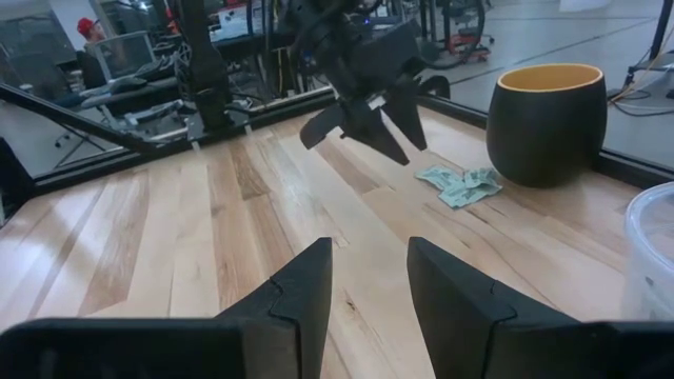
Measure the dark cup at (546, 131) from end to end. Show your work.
Actual size ≈ 12.8 cm
Edges: (546, 64), (546, 186)
Size in pixels = 186 - 64 = 122 px
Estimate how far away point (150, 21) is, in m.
3.268
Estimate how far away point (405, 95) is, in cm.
37.2
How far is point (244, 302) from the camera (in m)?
0.065
